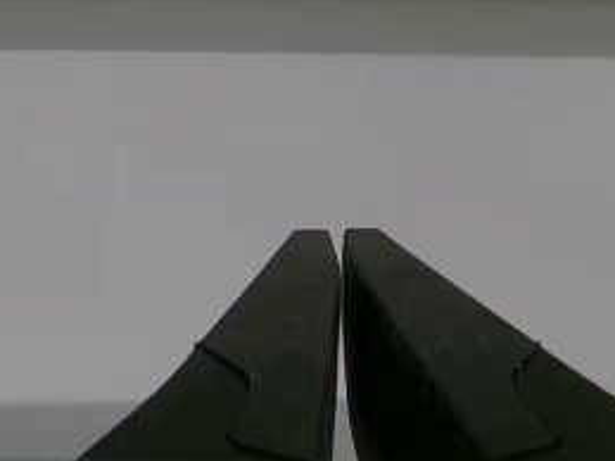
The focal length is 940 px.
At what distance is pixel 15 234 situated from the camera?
0.523m

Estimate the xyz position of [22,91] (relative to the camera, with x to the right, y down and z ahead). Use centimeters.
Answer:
(-15.3, -7.4, 48.5)

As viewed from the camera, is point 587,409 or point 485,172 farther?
point 485,172

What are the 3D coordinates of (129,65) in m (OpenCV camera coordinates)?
(-0.095, -0.088, 0.483)

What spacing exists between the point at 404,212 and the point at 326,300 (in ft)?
1.492

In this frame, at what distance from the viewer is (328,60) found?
1.614 feet

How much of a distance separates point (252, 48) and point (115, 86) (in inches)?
3.01

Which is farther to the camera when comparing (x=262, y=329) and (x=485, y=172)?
(x=485, y=172)

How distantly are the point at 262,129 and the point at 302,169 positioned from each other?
0.033m

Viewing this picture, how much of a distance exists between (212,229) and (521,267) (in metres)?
0.182

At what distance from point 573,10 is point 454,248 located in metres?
0.150

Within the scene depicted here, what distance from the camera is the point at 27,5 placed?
1.522 feet

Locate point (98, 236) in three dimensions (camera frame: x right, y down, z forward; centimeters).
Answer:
(-11.9, 0.3, 52.8)

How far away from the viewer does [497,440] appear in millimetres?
62

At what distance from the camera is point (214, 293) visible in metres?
0.551

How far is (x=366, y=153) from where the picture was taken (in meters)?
0.518

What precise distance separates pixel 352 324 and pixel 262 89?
1.361 feet

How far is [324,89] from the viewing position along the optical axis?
0.499 meters

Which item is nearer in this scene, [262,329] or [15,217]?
[262,329]

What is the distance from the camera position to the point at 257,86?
19.48 inches

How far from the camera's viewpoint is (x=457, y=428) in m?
0.066
